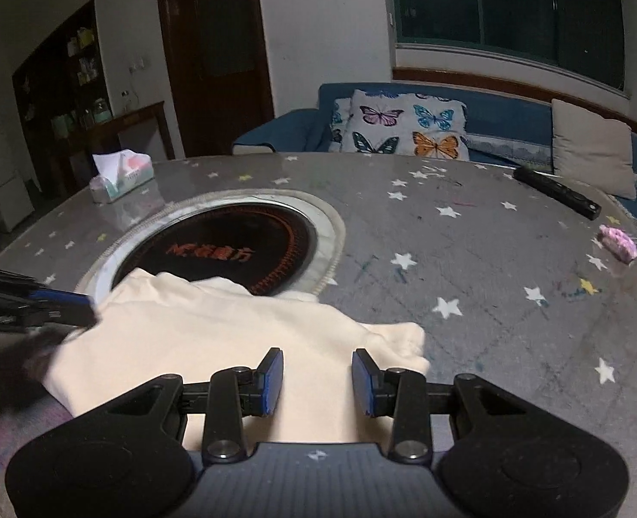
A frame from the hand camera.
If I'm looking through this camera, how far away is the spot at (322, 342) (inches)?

7 inches

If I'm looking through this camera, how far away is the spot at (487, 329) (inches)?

8 inches

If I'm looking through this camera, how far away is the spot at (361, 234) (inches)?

13 inches

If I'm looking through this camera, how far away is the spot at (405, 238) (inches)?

12 inches

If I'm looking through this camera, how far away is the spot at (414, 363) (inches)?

6 inches

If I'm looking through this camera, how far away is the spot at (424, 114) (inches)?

53 inches

